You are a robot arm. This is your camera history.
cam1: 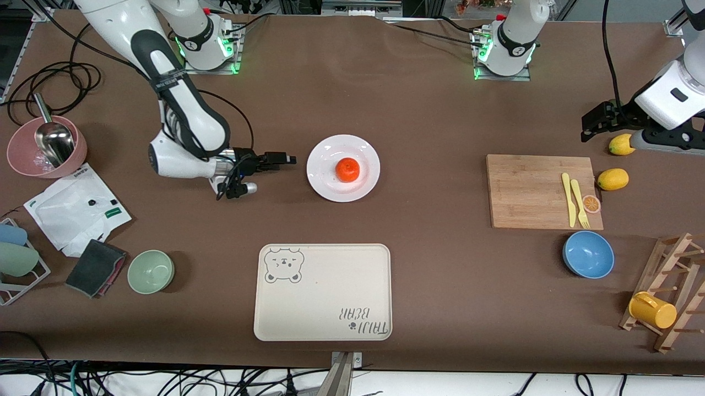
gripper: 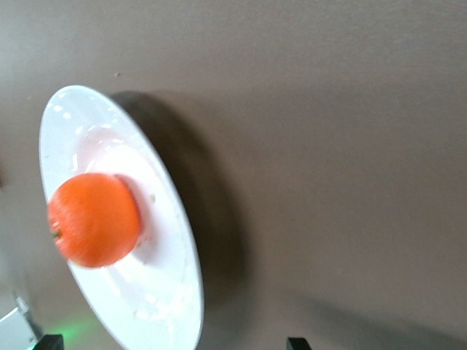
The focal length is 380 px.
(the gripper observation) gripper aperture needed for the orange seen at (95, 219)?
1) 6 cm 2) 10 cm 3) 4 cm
1)
